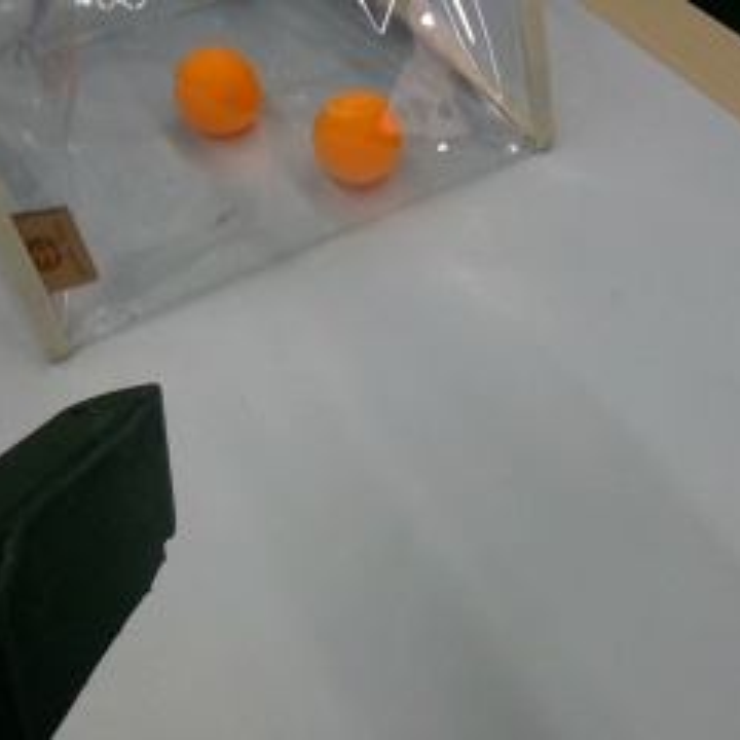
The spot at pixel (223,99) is 0.8 inches above the work surface.
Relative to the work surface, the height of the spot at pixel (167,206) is 0.0 inches.
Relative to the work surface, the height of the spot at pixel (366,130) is 1.4 inches.
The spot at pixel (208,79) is 1.1 inches above the work surface.
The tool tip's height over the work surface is 4.9 inches.
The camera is 8.7 inches above the work surface.
